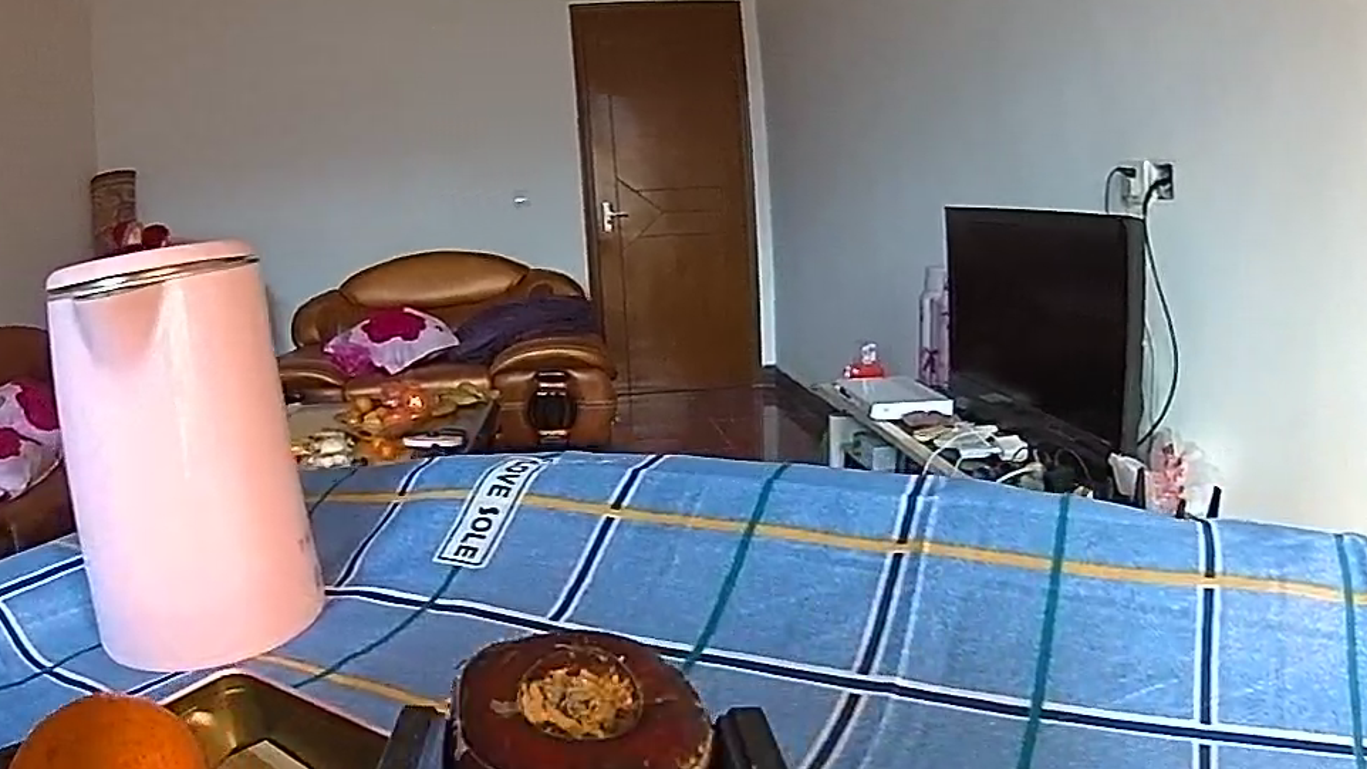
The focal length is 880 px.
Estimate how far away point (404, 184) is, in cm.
403.7
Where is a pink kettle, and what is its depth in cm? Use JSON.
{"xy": [174, 415], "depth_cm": 39.2}
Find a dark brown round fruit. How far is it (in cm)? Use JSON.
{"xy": [583, 742], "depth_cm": 10.8}
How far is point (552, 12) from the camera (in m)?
3.848
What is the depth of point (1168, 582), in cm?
32.9
